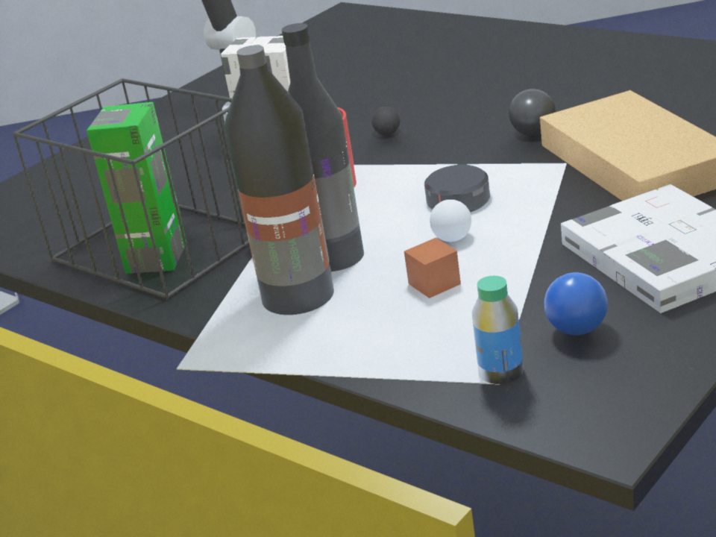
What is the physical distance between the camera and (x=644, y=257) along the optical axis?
1385mm

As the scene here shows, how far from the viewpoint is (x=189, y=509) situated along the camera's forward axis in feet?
3.485

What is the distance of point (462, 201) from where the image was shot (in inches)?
62.48

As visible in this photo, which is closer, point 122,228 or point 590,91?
point 122,228

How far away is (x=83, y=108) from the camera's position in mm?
3998

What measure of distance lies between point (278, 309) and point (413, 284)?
16.1 cm

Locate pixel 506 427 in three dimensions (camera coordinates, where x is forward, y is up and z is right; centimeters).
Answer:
(120.3, -15.5, 14.5)

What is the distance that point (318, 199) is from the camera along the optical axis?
1.469m

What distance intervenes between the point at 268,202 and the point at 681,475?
104.6 cm

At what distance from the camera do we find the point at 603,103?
5.689ft

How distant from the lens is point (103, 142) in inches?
58.87

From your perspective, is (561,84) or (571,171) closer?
(571,171)

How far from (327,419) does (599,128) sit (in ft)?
3.036

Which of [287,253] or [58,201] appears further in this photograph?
[58,201]

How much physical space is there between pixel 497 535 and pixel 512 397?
0.833m

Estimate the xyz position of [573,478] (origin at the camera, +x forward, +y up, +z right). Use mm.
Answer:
(1144, -195, 200)

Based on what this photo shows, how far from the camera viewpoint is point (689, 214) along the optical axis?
1.456 m
